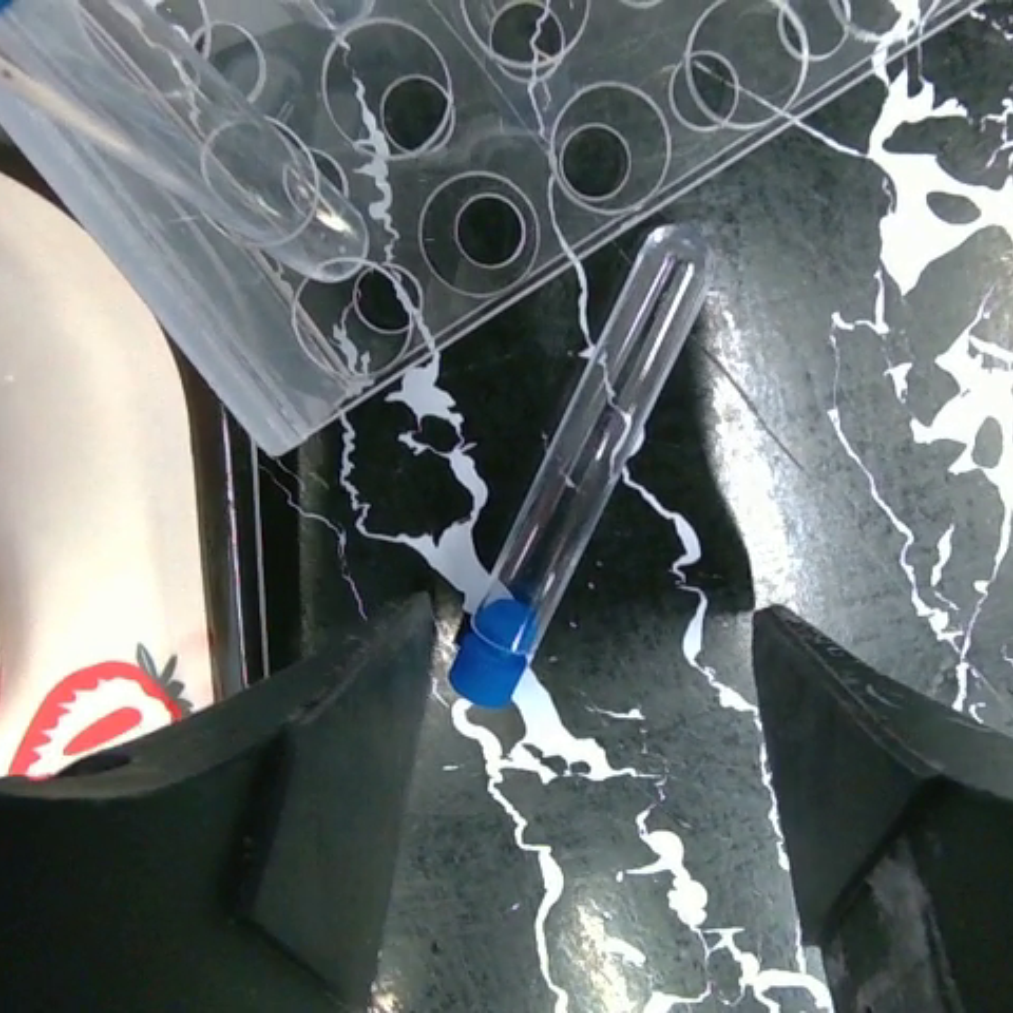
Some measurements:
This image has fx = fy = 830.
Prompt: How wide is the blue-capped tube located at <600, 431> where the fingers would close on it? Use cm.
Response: approx. 1.3 centimetres

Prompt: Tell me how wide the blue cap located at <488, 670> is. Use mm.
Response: approx. 12 millimetres

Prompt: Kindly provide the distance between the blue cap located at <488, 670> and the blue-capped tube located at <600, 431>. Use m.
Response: approx. 0.046 metres

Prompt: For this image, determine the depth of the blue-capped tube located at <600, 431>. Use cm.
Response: approx. 14.3 centimetres

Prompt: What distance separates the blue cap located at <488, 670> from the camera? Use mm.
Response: approx. 145 millimetres

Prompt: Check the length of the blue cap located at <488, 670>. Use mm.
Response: approx. 19 millimetres

